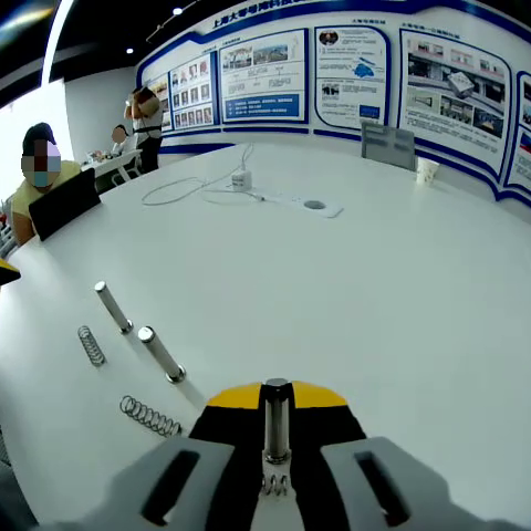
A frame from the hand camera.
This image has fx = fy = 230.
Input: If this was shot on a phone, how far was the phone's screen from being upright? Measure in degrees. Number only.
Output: 38
